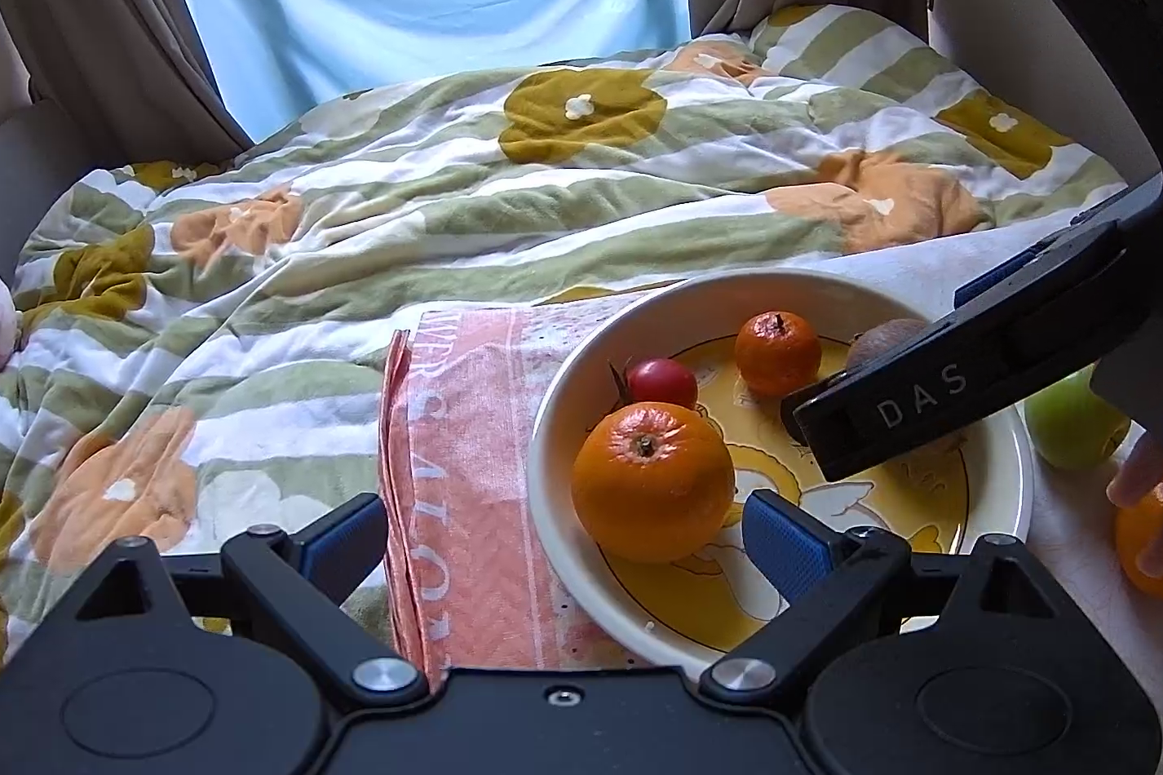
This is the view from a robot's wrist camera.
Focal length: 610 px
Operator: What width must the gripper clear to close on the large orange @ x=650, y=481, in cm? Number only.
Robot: 5.6
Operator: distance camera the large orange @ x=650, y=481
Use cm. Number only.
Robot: 19.5
